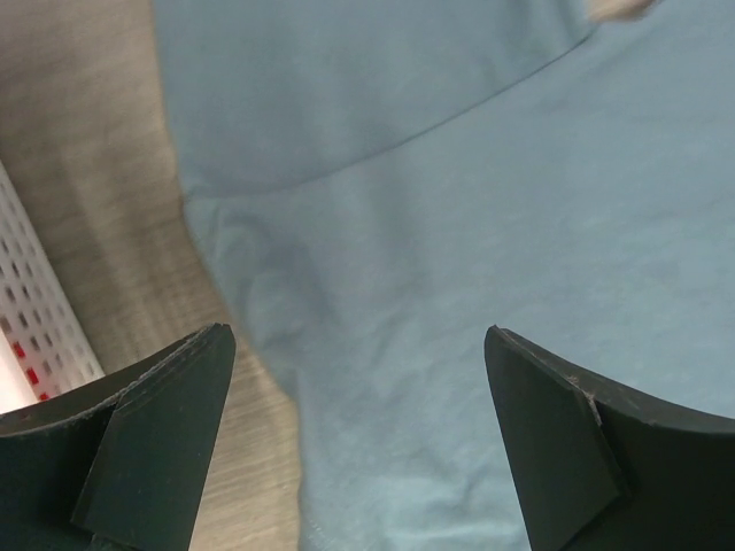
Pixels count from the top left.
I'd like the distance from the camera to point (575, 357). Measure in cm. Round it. Maybe 25 centimeters.
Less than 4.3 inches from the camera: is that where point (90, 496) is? Yep
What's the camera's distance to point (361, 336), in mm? Maybe 245 millimeters.
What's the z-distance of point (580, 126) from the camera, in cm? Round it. Looks like 23 centimeters.
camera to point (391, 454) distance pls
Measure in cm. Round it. Roughly 25 centimeters from the viewpoint.
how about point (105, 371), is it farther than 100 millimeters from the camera Yep
